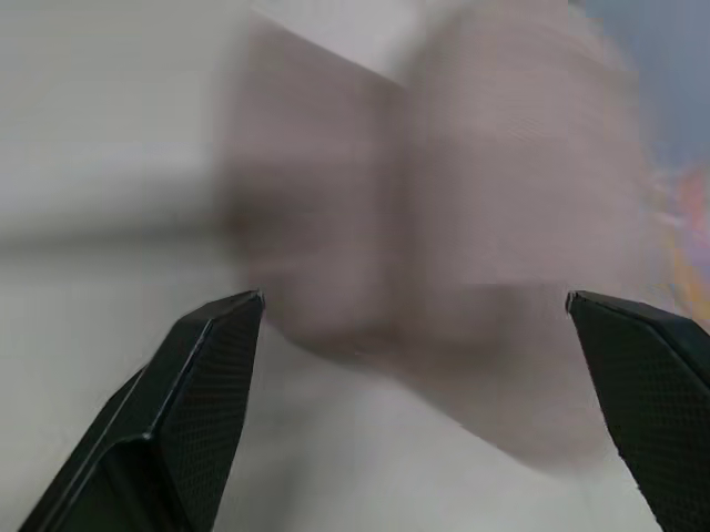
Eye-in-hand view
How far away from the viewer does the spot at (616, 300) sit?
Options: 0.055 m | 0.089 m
0.089 m
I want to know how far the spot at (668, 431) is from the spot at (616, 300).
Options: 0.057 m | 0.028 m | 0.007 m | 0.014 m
0.028 m
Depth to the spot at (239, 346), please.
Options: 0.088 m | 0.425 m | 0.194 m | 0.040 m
0.088 m
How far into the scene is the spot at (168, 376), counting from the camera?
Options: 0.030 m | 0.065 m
0.065 m
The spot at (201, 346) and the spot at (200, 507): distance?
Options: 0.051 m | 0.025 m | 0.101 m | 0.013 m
0.025 m
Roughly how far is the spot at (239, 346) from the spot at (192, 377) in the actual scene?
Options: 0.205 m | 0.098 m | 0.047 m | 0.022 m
0.022 m
